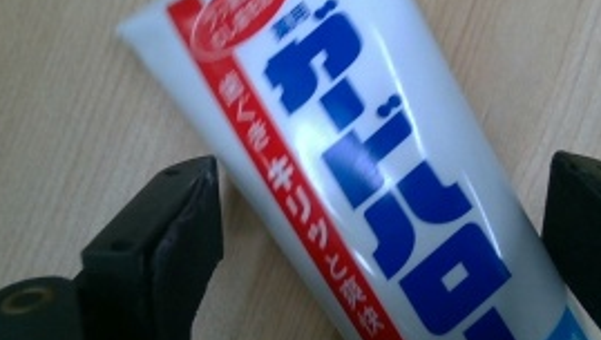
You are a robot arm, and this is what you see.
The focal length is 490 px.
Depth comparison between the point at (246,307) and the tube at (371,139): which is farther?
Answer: The point at (246,307) is more distant.
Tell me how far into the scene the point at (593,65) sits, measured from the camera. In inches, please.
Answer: Looks like 4.4 in.
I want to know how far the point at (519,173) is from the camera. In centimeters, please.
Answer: Approximately 11.3 cm.
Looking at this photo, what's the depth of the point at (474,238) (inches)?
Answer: Approximately 3.5 in.
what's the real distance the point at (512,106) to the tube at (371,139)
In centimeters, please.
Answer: Approximately 4.6 cm.
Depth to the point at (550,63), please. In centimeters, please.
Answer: That's 11.2 cm.
